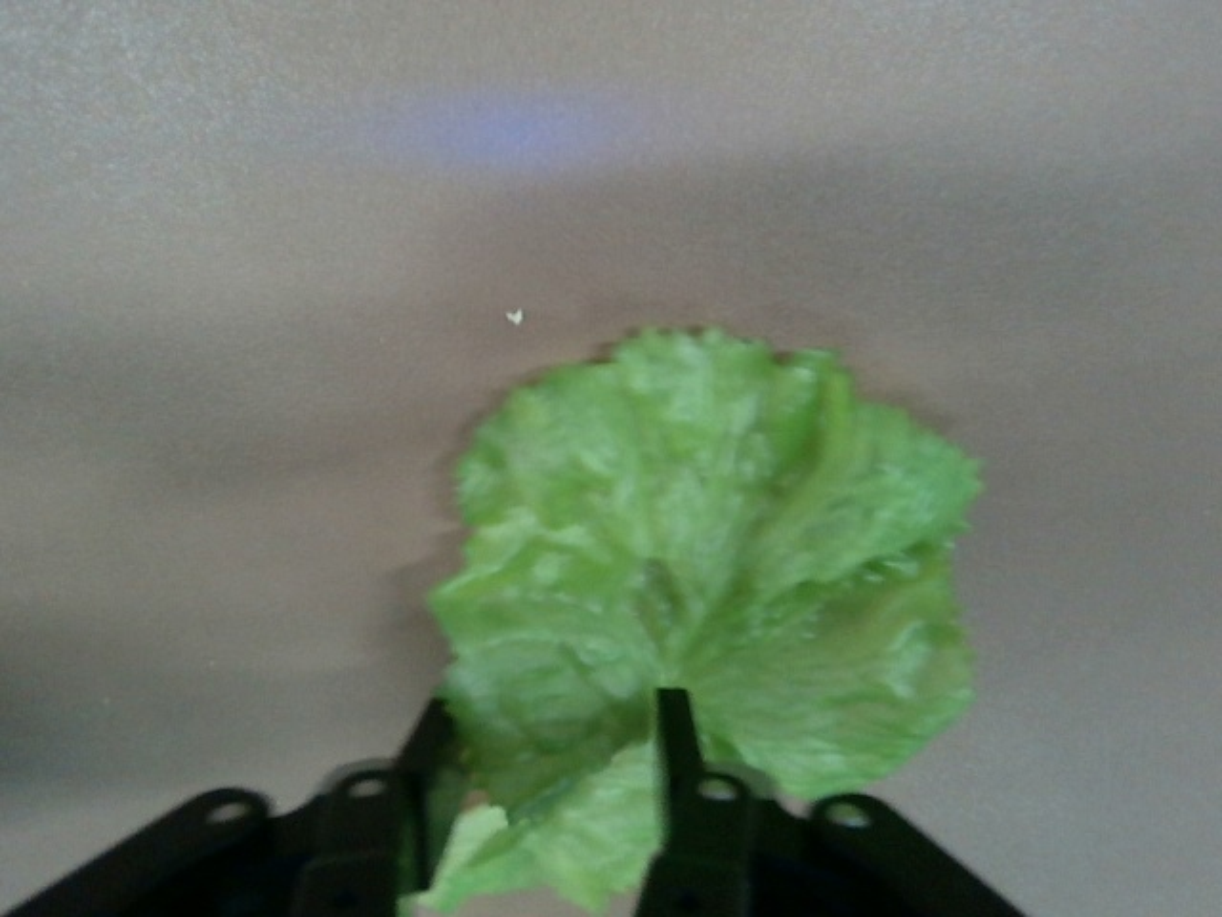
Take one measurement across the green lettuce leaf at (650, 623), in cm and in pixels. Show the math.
Physical size ≈ 10.5 cm
Edge pixels: (433, 610), (965, 644)
Size in the image = √((965 − 433)² + (644 − 610)²) = 533 px
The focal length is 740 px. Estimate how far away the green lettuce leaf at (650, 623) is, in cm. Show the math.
Depth = focal length × physical size / size in the image = 740 × 10.5 / 533 = 14.6 cm
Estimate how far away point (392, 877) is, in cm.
9.0
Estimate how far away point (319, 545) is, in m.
0.156
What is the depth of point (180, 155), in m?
0.126
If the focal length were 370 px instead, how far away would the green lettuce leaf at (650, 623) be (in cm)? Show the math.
Depth = focal length × physical size / size in the image = 370 × 10.5 / 533 = 7.3 cm
